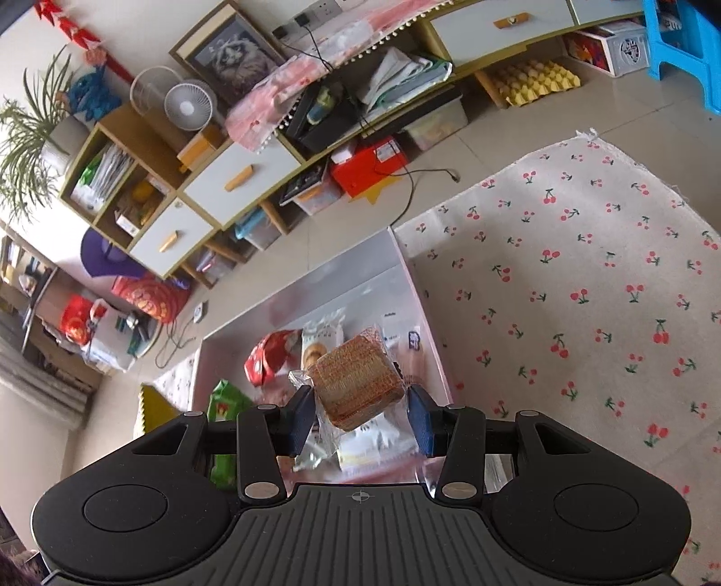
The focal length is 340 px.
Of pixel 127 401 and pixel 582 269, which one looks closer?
pixel 582 269

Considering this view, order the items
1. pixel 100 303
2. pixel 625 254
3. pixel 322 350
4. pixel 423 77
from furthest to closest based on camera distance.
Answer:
pixel 100 303 → pixel 423 77 → pixel 322 350 → pixel 625 254

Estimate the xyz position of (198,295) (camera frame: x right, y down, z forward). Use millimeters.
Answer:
(-722, -69, 1372)

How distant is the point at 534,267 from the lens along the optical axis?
237 millimetres

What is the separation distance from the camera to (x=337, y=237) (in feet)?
3.270

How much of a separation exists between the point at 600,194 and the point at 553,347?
146 millimetres

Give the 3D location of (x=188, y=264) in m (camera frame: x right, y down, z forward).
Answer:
(-0.704, -0.190, 1.230)

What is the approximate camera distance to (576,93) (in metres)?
0.737

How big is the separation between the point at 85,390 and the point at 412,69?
272.9cm

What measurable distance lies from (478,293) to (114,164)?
1.147 m

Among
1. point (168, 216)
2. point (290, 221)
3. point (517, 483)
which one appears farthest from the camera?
point (290, 221)

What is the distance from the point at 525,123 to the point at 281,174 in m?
0.763

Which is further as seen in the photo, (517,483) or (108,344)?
(108,344)

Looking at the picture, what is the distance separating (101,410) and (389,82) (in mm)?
2346

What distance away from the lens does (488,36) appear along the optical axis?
0.659 m

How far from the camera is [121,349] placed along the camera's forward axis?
150.3 cm

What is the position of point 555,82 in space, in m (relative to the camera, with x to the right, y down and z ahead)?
(0.625, -0.735, 0.761)

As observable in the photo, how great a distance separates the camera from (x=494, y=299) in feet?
0.800

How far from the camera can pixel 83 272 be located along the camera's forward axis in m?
1.410

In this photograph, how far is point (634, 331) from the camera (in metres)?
0.166

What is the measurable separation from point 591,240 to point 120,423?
1.960 meters

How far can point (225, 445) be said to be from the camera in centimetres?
8.5

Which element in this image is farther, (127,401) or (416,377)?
(127,401)
